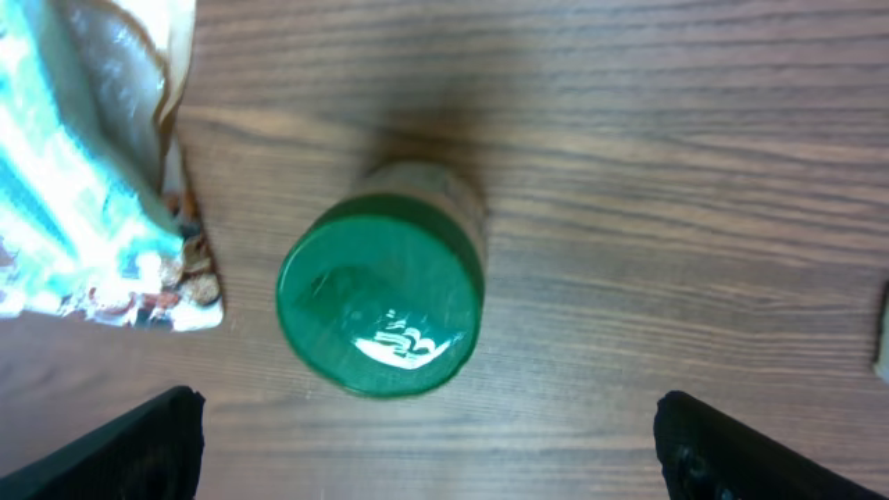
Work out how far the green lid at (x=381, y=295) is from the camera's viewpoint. about 136 mm
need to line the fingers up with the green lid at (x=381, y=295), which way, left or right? left
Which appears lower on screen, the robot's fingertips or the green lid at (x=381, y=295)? the robot's fingertips
